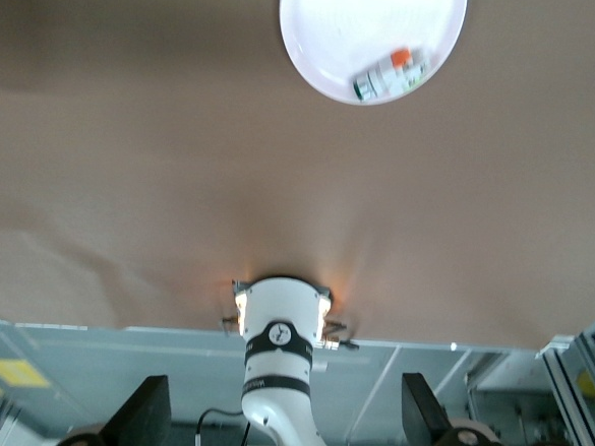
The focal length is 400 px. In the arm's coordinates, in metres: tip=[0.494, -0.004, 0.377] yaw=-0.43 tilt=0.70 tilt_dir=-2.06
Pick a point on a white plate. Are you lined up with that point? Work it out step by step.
White plate: pixel (337, 32)
Going straight down, the gripper lands at: (313, 39)
Error right in the image ≈ 0.026 m
Error up in the image ≈ 0.009 m
Image right, in the arm's axes = (cos(yaw), sin(yaw)) = (cos(-0.43), sin(-0.43)) = (0.909, -0.417)
Image up, in the arm's axes = (-sin(yaw), cos(yaw)) = (0.417, 0.909)
Move = error right × image right + error up × image up = 0.026 × (0.909, -0.417) + 0.009 × (0.417, 0.909) = (0.027, -0.003) m
New position = tip + move = (0.494, -0.004) + (0.027, -0.003) = (0.521, -0.007) m
Distance to move = √(0.027² + (-0.003)²) = 0.027 m
Lined up (within 0.02 m)? 0.027 ≥ 0.02, so no
